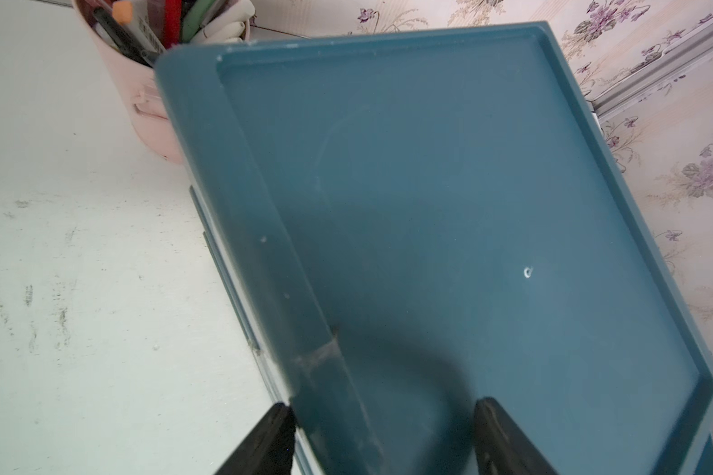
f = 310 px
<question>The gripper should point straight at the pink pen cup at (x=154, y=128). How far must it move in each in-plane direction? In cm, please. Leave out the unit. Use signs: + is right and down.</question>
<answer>(-17.8, -5.5)</answer>
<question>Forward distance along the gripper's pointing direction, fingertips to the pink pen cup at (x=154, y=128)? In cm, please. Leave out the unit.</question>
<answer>18.3</answer>
